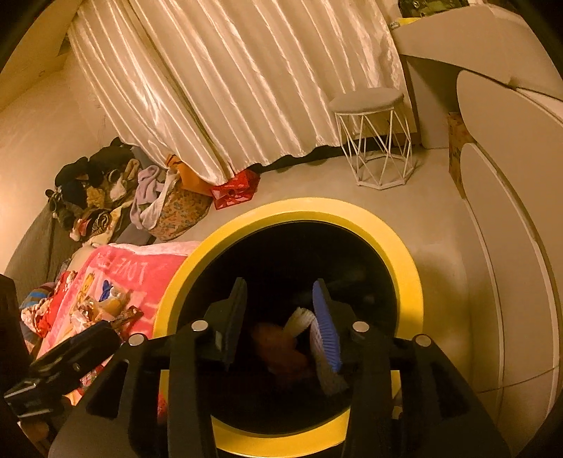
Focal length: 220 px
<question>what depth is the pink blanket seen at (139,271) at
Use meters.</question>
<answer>The pink blanket seen at (139,271) sits 0.369 meters from the camera.</answer>
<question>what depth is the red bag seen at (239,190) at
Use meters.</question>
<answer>The red bag seen at (239,190) sits 1.475 meters from the camera.</answer>
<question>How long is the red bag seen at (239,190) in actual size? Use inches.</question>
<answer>The maximum extent of the red bag seen at (239,190) is roughly 15.0 inches.</answer>
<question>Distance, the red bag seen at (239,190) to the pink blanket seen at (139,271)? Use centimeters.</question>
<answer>The Euclidean distance from the red bag seen at (239,190) to the pink blanket seen at (139,271) measures 116.6 centimeters.</answer>
